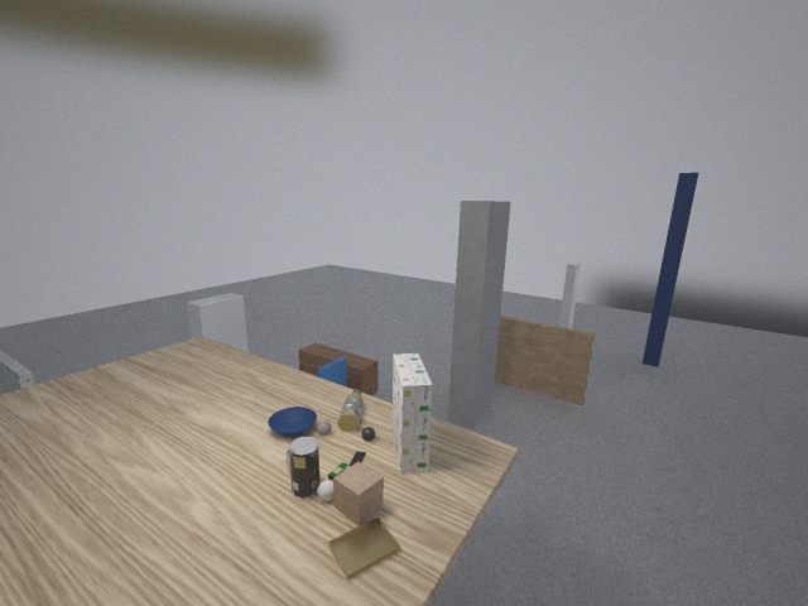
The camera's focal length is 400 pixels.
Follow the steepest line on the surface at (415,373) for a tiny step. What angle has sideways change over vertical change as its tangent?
90°
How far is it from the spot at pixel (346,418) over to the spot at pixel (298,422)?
6.5 inches
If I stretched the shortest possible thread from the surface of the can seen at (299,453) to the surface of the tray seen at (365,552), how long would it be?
5.6 inches
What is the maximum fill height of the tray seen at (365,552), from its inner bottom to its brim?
0.4 inches
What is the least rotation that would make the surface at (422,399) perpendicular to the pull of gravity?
90°
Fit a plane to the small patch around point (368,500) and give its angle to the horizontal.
90°
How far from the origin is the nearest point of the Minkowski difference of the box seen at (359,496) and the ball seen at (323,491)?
0.5 inches
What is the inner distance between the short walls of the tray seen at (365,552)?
4.4 inches
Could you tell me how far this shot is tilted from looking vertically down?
75°
